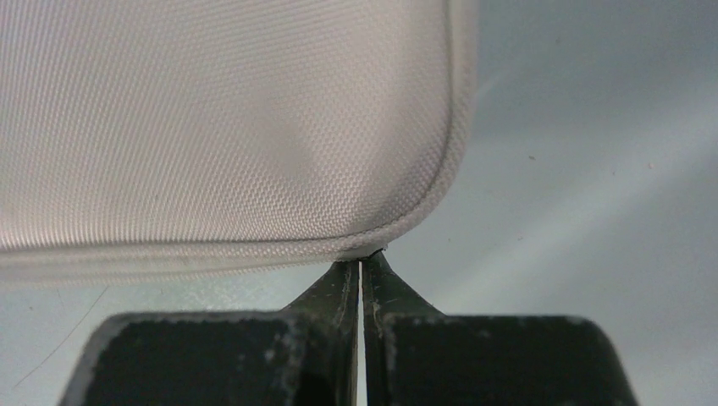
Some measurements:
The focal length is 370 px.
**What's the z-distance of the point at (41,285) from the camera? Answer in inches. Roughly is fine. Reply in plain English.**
It's roughly 9 inches from the lens.

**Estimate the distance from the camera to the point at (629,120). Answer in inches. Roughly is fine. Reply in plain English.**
That's 7 inches.

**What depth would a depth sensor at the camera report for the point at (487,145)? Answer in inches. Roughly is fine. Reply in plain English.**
Roughly 7 inches from the viewpoint.

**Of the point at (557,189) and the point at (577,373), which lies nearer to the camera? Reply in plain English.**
The point at (577,373), it seems.

